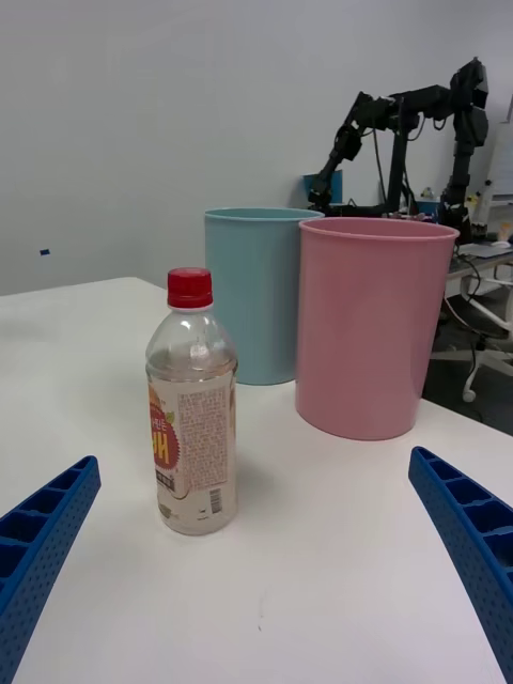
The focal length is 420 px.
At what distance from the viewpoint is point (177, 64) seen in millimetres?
1539

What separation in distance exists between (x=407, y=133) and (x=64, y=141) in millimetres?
1096

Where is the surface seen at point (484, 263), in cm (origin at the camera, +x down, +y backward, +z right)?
(-39.5, -200.1, 111.8)

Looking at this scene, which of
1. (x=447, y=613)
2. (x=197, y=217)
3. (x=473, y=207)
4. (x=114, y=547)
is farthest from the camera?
(x=473, y=207)

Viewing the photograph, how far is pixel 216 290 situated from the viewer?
1.798 feet

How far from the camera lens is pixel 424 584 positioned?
0.984ft

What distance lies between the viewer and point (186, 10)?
1.501 m

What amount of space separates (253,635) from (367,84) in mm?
2551

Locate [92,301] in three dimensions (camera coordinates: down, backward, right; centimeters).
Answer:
(-9.4, -90.5, -34.5)

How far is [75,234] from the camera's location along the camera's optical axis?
1495 mm

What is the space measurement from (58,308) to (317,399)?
24.77 inches

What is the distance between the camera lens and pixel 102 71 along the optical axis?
54.73 inches

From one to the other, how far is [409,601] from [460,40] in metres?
3.362

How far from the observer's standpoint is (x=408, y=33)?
228.4cm

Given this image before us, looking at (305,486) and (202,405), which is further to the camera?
(305,486)

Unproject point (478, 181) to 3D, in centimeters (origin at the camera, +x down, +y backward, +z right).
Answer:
(-122.6, -309.4, 168.5)

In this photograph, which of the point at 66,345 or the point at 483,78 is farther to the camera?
the point at 483,78

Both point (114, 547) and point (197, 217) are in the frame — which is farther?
point (197, 217)

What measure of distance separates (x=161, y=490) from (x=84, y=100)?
1.487m

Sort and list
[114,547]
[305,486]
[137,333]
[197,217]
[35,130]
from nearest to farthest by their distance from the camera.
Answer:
[114,547] < [305,486] < [137,333] < [35,130] < [197,217]

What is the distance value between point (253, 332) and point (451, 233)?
10.00 inches

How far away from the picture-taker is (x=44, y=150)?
53.30 inches

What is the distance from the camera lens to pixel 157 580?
0.982ft
